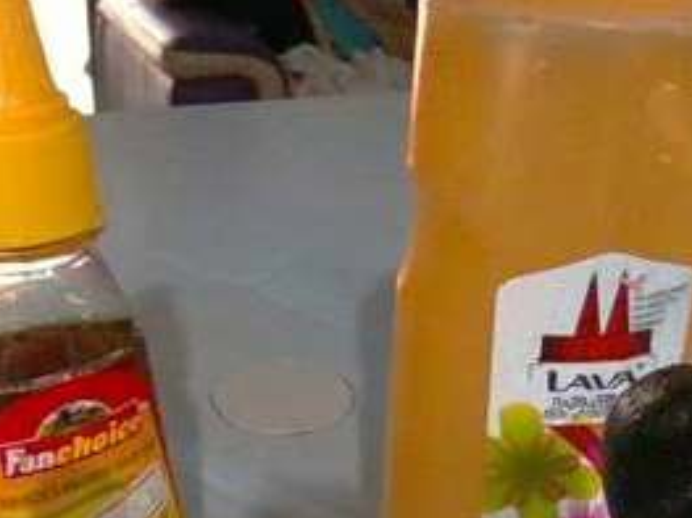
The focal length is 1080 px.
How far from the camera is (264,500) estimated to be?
32.3cm

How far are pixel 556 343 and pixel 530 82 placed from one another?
43mm

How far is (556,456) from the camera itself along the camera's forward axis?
0.627ft

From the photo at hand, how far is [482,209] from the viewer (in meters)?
0.181

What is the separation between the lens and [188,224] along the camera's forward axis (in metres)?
0.538

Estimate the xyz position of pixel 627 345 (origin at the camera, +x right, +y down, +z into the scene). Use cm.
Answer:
(4.6, 1.5, 18.4)

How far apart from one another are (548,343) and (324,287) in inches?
11.42

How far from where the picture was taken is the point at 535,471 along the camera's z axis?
19.3 cm

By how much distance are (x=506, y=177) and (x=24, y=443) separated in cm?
10.5

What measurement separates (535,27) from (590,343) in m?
0.051

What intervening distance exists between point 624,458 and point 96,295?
139mm

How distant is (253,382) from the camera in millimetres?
390

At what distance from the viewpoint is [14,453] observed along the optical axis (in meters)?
0.206

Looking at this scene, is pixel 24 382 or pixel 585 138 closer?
pixel 585 138

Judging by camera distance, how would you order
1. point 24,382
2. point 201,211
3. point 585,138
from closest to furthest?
point 585,138
point 24,382
point 201,211

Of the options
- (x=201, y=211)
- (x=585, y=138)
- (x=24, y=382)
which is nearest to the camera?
(x=585, y=138)

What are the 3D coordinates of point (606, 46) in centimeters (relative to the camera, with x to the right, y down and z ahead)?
(3.8, -3.1, 16.9)

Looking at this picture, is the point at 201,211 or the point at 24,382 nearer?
the point at 24,382

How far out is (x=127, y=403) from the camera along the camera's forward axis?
219 mm

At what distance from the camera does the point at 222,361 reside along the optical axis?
15.92 inches

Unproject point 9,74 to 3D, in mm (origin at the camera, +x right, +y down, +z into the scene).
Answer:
(-60, -33, 191)

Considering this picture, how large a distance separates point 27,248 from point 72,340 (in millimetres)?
23
